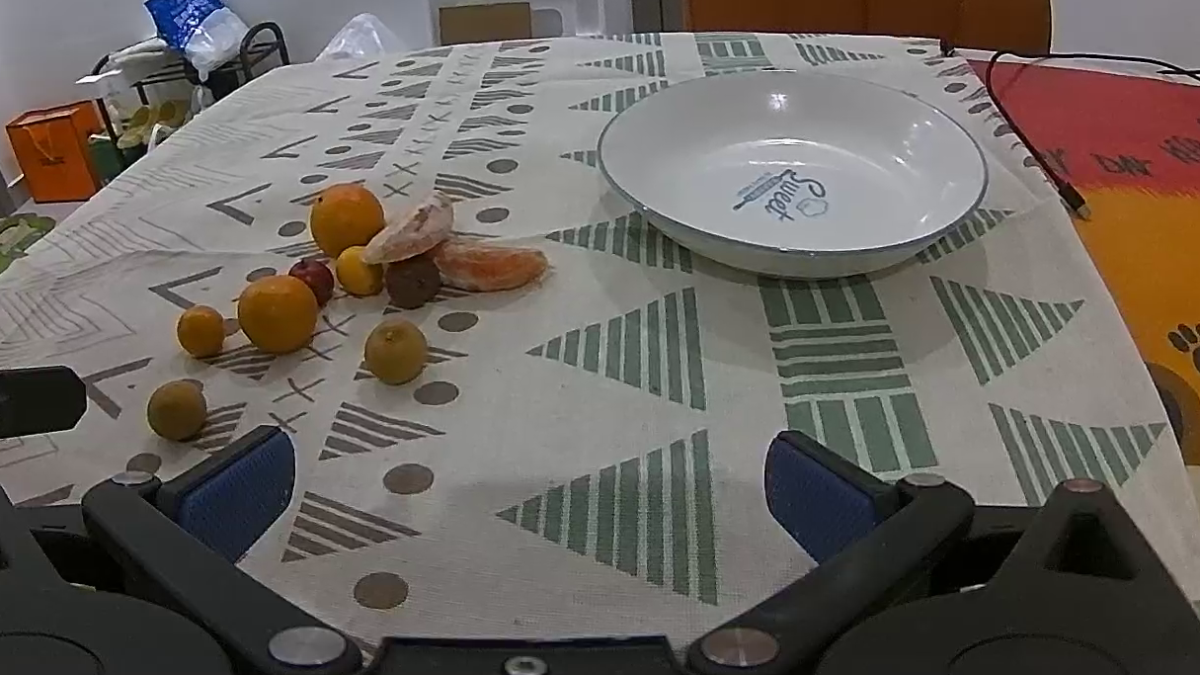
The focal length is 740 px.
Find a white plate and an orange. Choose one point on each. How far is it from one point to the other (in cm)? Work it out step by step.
White plate: pixel (776, 173), depth: about 40.5 cm
Orange: pixel (348, 213), depth: about 38.3 cm
Difference across the image: about 23.9 cm
Depth difference = 40.5 - 38.3 = 2.2 cm
Distance = sqrt(difference across the image^2 + depth difference^2) = sqrt(23.9^2 + 2.2^2) = 24.0 cm
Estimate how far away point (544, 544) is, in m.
0.233
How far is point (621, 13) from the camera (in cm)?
180.7
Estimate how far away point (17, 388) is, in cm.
16.7
